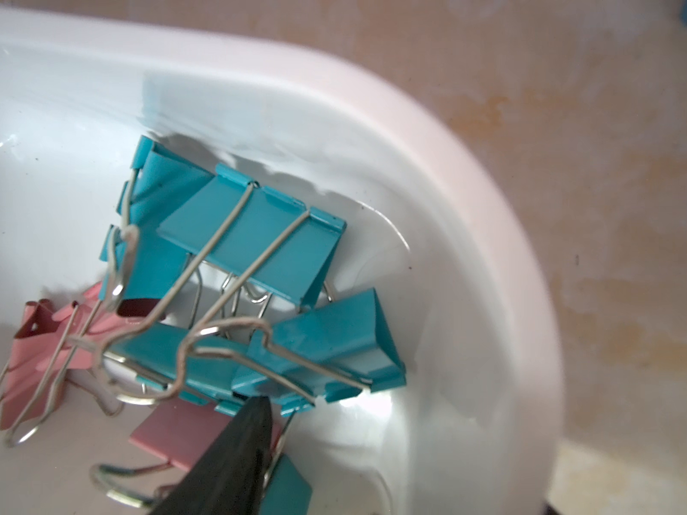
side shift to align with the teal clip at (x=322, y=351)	0.007 m left.
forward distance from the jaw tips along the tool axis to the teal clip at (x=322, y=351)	0.008 m.
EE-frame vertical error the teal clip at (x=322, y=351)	0.019 m up.
